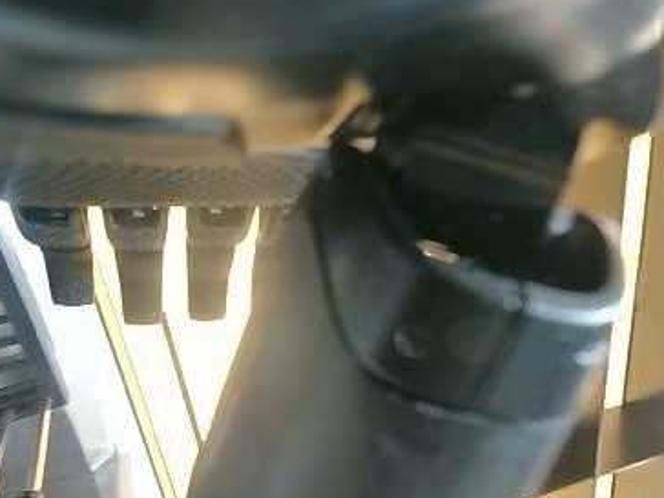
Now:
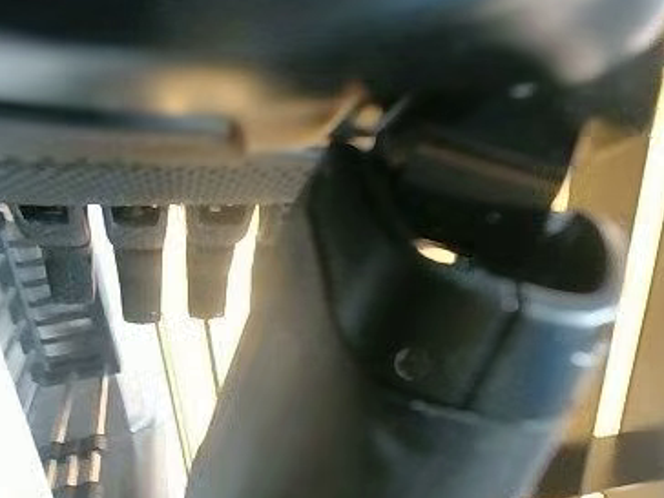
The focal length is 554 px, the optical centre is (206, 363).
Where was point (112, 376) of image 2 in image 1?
[57, 411]
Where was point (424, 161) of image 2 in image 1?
on the gripper
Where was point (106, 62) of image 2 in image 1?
moved
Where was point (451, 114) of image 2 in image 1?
on the gripper
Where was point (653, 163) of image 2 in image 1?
hidden
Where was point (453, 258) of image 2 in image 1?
on the gripper
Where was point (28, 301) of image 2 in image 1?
out of view
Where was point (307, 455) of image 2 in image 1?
on the gripper
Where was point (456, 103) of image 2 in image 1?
on the gripper
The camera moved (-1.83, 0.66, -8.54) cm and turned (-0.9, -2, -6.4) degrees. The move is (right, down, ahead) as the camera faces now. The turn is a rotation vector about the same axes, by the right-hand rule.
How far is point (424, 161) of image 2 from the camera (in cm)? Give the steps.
Same point in image 1: it moves with the camera, so can't triangulate
Depth by eye ≈ 5.4 cm
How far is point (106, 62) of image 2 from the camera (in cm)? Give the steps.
Same point in image 1: it moved, so can't triangulate
Depth by eye ≈ 4.8 cm
